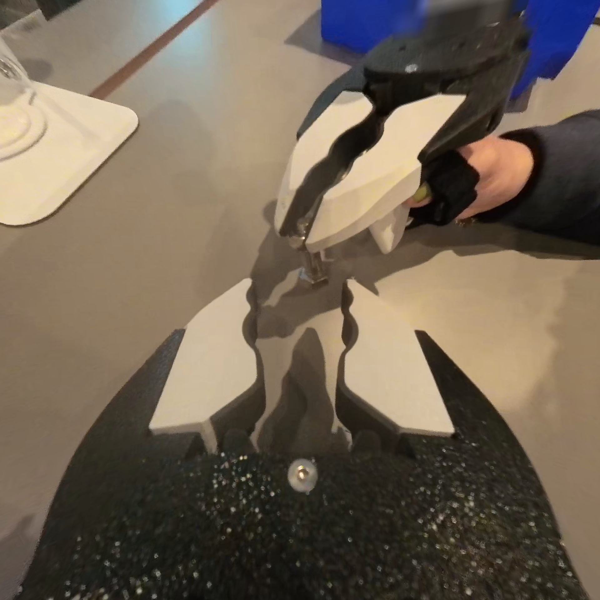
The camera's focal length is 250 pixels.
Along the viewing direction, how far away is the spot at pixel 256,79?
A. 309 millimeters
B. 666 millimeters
A
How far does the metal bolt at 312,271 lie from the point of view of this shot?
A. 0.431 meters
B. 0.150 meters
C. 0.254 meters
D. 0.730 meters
B
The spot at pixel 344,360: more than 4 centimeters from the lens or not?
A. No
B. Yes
B
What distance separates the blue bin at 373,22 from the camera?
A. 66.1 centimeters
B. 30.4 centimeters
B
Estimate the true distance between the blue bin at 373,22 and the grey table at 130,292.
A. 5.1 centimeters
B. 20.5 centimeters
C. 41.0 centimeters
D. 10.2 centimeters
C
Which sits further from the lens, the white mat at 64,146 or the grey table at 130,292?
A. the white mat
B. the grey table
A
